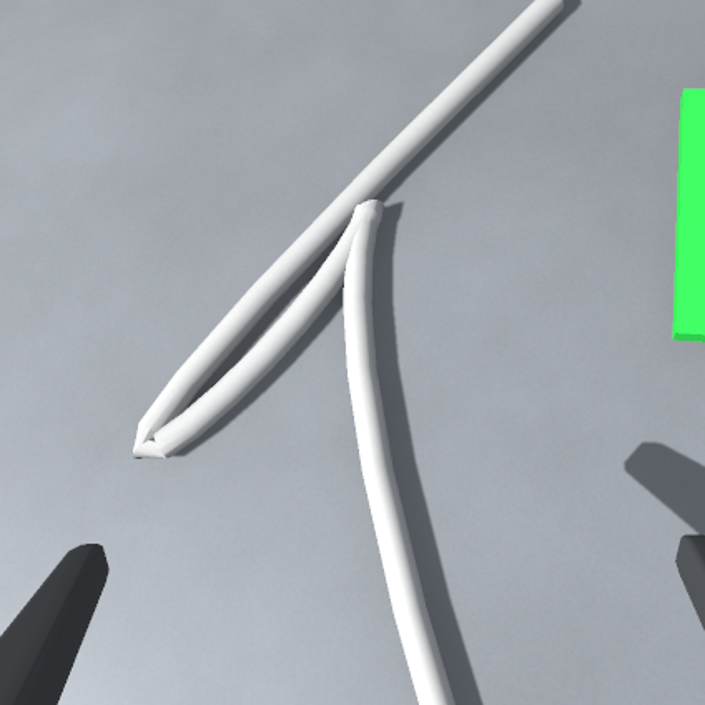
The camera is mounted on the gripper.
Should the jaws be shifted right to match up with the point at (285,15)?
A. No B. Yes
A.

Advance the TCP 28 cm along its approach direction: would it remain short of the point at (285,15)?
A. Yes B. No
B.

